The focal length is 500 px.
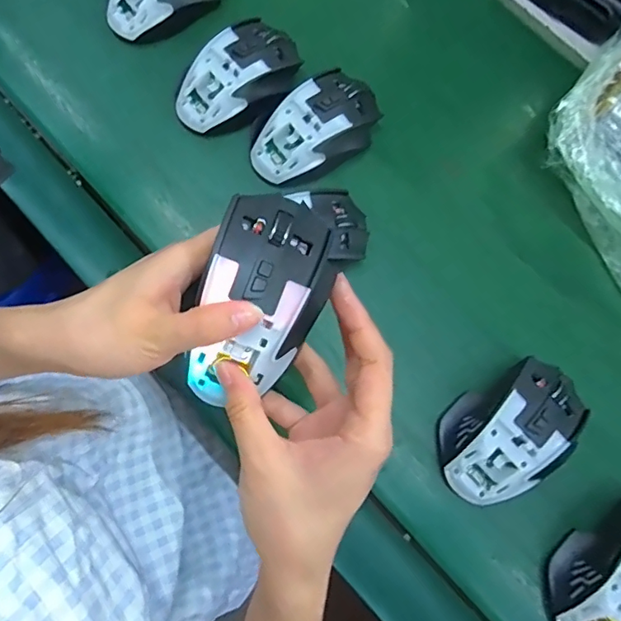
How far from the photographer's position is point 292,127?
40.0 centimetres

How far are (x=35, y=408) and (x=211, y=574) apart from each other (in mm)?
247

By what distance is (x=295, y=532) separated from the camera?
0.786ft

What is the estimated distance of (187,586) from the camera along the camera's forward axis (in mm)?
427

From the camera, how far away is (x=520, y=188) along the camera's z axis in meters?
0.48

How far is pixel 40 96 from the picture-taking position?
1.342 feet

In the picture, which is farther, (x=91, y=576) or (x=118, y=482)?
(x=118, y=482)

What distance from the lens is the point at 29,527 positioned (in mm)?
233

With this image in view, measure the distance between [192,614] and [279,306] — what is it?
1.008ft

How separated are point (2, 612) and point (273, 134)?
13.83 inches

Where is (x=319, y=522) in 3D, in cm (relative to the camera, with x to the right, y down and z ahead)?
(0.3, 9.7, 24.0)

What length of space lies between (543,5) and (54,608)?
583 mm

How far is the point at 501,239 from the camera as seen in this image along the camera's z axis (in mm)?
463

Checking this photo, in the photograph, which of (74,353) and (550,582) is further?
(550,582)

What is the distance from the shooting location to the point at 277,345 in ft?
0.83

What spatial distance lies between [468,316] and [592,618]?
0.22 m

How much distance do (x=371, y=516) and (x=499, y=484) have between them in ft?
0.31

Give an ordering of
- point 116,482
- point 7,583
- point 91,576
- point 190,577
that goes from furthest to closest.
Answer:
point 190,577
point 116,482
point 91,576
point 7,583

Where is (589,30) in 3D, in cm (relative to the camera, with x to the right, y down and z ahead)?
(24.1, -24.7, 46.0)

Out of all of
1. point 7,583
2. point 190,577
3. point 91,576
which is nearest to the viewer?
point 7,583

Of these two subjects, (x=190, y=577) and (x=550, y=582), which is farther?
(x=190, y=577)

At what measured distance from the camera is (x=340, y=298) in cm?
25.0

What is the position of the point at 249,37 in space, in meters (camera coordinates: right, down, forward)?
(-0.052, -0.227, 0.402)
